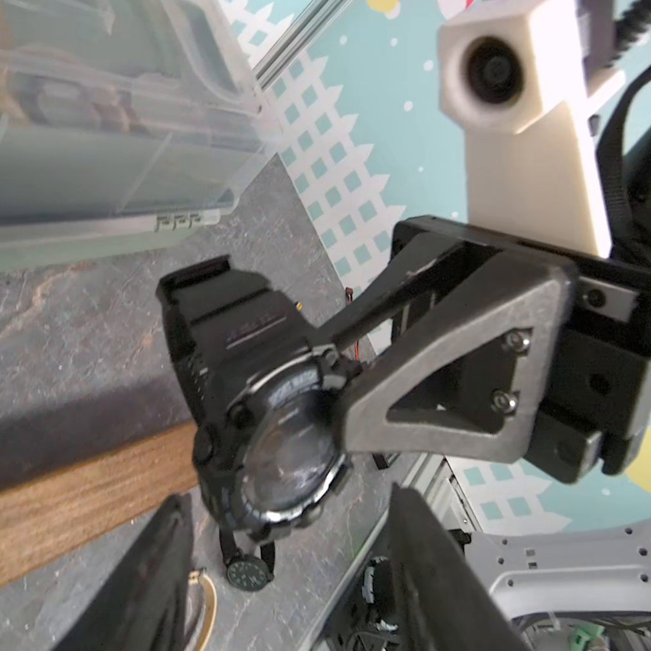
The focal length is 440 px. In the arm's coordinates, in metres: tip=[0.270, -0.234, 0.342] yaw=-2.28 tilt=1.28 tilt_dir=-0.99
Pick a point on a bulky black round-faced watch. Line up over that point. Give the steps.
Bulky black round-faced watch: pixel (287, 453)
Spot straight below the gripper: (222, 536)
Error right in the picture ≈ 0.008 m
Error up in the picture ≈ 0.017 m
Picture right, in the arm's axes = (cos(yaw), sin(yaw)) = (cos(-2.28), sin(-2.28)) = (-0.651, -0.759)
Picture up, in the arm's axes = (-sin(yaw), cos(yaw)) = (0.759, -0.651)
Move = error right × picture right + error up × picture up = 0.008 × (-0.651, -0.759) + 0.017 × (0.759, -0.651) = (0.008, -0.017) m
Target = tip + move = (0.270, -0.234) + (0.008, -0.017) = (0.278, -0.251) m
Distance to move = √(0.008² + (-0.017)²) = 0.019 m
Already lined up (within 0.02 m)? 0.019 < 0.02, so yes
